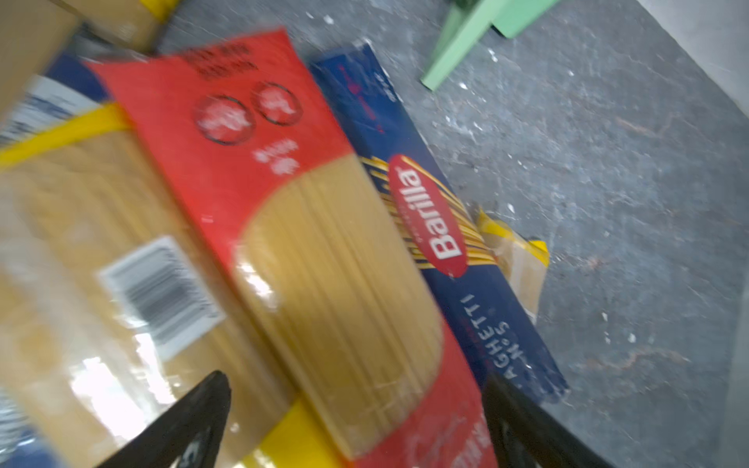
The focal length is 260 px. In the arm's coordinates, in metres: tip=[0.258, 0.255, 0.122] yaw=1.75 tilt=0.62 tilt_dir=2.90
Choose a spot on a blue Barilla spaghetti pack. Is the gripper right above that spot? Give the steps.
Blue Barilla spaghetti pack: at (497, 337)
Going straight down, the gripper lands at: (349, 362)
Error right in the image ≈ 0.102 m
Error up in the image ≈ -0.003 m
Image right, in the arm's axes = (cos(yaw), sin(yaw)) = (cos(1.75), sin(1.75)) = (-0.178, 0.984)
Image up, in the arm's axes = (-sin(yaw), cos(yaw)) = (-0.984, -0.178)
Move = error right × image right + error up × image up = 0.102 × (-0.178, 0.984) + (-0.003) × (-0.984, -0.178) = (-0.015, 0.101) m
Target = tip + move = (0.258, 0.255) + (-0.015, 0.101) = (0.243, 0.356) m
Distance to move = √((-0.015)² + 0.101²) = 0.102 m
Lined up (within 0.02 m)? 0.102 ≥ 0.02, so no
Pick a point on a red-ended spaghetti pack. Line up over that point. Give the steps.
Red-ended spaghetti pack: at (227, 109)
Going straight down, the gripper lands at: (349, 362)
Error right in the image ≈ -0.053 m
Error up in the image ≈ 0.099 m
Image right, in the arm's axes = (cos(yaw), sin(yaw)) = (cos(1.75), sin(1.75)) = (-0.178, 0.984)
Image up, in the arm's axes = (-sin(yaw), cos(yaw)) = (-0.984, -0.178)
Move = error right × image right + error up × image up = -0.053 × (-0.178, 0.984) + 0.099 × (-0.984, -0.178) = (-0.088, -0.070) m
Target = tip + move = (0.258, 0.255) + (-0.088, -0.070) = (0.170, 0.185) m
Distance to move = √((-0.088)² + (-0.070)²) = 0.112 m
Lined up to begin with (within 0.02 m)? 0.112 ≥ 0.02, so no
